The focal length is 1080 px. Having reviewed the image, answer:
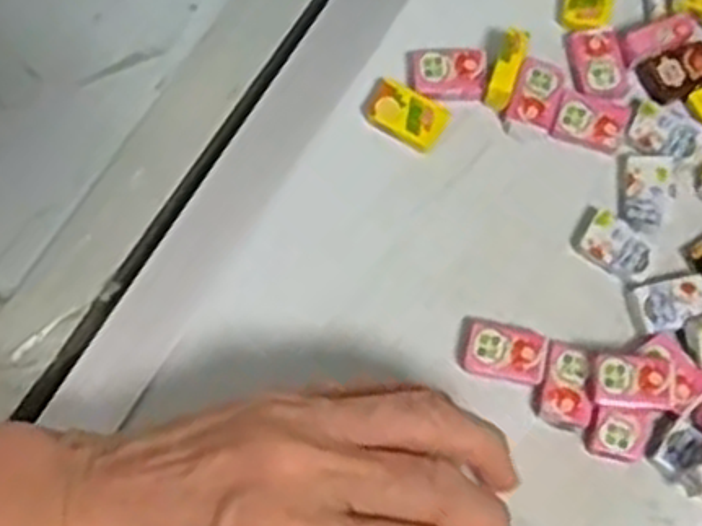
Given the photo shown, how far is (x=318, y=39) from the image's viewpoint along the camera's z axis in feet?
1.302

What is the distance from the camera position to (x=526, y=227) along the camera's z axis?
0.384 meters

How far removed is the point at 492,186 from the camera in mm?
387

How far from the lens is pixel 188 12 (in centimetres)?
40.5

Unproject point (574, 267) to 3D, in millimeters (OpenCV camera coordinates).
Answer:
(78, 2, 379)

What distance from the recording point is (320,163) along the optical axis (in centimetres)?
38.4

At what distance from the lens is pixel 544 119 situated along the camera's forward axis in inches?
15.09

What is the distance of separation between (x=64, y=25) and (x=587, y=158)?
7.77 inches

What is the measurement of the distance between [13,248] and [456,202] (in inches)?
6.15

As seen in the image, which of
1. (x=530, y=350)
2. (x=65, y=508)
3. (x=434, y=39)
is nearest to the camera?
(x=65, y=508)

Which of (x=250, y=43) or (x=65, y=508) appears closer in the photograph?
(x=65, y=508)

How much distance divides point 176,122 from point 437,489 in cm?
16.9

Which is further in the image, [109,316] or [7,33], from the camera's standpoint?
[7,33]

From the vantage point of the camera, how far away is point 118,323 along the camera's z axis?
365 mm

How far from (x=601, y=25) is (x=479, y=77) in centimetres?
5.0

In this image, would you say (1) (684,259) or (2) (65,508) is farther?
(1) (684,259)

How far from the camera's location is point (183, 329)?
366mm

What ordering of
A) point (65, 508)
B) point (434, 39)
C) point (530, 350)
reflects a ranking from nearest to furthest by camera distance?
point (65, 508) → point (530, 350) → point (434, 39)

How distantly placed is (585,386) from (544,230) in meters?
0.060

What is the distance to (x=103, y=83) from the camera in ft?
1.299

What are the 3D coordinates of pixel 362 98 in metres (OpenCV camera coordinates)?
(0.004, -0.059, 0.389)

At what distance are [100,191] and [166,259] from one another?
36mm

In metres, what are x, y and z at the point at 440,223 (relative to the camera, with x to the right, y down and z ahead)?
(0.032, -0.014, 0.388)
